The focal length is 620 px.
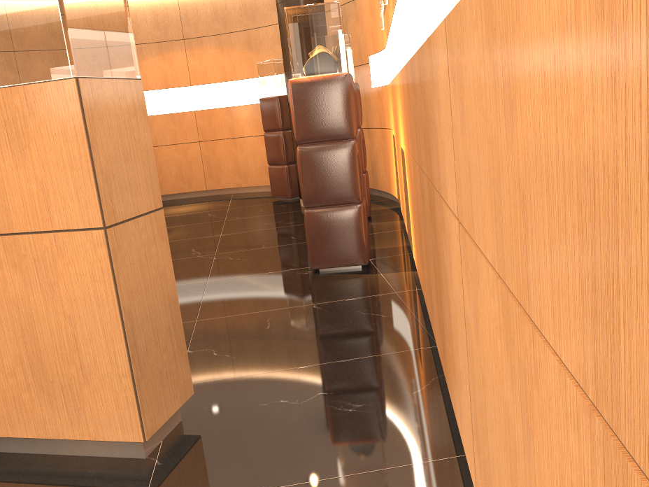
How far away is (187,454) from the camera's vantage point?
96.2 inches

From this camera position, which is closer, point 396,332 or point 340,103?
point 396,332

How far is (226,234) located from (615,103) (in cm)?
664

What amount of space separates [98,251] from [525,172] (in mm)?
1754

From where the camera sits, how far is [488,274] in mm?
1221

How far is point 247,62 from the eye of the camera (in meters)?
9.97

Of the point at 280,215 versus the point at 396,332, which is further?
the point at 280,215

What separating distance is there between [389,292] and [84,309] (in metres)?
2.32

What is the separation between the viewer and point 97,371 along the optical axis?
2342mm

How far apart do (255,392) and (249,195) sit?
746 cm

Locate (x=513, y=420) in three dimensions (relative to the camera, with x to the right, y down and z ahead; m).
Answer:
(0.33, 0.31, 1.09)

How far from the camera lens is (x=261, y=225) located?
7291 millimetres

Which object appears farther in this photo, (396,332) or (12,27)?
(396,332)

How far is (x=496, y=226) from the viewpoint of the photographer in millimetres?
1080

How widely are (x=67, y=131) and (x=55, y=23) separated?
1.15 ft

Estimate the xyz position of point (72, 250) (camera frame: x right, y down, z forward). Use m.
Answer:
(-0.90, 0.03, 2.24)

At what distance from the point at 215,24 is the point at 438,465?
9207 millimetres

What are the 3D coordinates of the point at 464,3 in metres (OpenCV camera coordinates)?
(0.27, -0.47, 1.21)

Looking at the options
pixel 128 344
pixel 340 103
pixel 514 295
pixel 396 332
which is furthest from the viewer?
pixel 340 103

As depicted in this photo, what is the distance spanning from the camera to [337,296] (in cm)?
425

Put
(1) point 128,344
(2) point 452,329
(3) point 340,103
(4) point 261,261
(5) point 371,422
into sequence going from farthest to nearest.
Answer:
(4) point 261,261, (3) point 340,103, (5) point 371,422, (1) point 128,344, (2) point 452,329

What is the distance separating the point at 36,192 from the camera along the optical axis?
7.30 feet

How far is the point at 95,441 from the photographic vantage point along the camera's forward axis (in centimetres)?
249
